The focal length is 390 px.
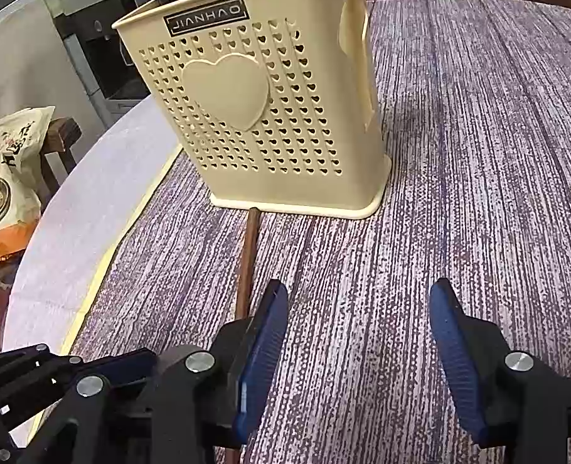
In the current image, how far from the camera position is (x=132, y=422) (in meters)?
0.074

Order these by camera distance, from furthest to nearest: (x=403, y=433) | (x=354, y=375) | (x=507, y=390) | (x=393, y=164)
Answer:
1. (x=393, y=164)
2. (x=354, y=375)
3. (x=403, y=433)
4. (x=507, y=390)

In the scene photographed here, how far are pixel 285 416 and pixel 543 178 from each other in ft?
0.687

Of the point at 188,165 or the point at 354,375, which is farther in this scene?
the point at 188,165

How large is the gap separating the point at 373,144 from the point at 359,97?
1.57 inches

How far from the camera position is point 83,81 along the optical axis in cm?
103.3

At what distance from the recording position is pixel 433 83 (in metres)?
0.320

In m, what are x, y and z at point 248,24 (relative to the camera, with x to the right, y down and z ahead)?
(-0.021, -0.094, 0.161)

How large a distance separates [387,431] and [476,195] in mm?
152

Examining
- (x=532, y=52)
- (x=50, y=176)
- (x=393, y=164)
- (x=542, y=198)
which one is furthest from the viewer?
(x=50, y=176)

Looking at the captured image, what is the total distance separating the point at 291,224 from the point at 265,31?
0.426 feet

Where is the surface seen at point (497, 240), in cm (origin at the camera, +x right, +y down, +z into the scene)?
(11.7, 0.7, 19.3)

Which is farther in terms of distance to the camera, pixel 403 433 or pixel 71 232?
pixel 71 232

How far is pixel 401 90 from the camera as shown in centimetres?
32.5

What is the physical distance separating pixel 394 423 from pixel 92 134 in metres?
1.245

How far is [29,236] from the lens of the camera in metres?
0.513

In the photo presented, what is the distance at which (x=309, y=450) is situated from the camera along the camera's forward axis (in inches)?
6.19

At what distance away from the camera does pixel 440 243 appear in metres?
0.206

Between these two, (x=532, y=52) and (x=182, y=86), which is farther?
(x=532, y=52)

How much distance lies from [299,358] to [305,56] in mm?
147

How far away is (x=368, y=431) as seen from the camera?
0.154 meters

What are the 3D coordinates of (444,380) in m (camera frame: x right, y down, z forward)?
(0.069, 0.070, 0.157)

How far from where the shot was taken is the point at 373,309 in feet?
0.640
